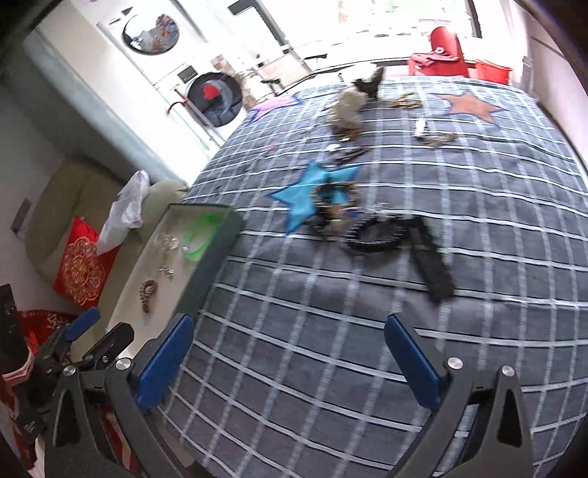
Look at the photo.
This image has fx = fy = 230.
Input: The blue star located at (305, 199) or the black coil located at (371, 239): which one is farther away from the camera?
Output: It would be the blue star.
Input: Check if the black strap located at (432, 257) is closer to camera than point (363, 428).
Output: No
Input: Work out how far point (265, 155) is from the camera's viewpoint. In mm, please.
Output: Looks like 384 millimetres.
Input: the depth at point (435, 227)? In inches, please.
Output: 7.3 inches from the camera.
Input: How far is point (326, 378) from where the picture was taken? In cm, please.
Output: It's about 16.8 centimetres away.
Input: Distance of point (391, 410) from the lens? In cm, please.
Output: Maybe 13.0 centimetres.
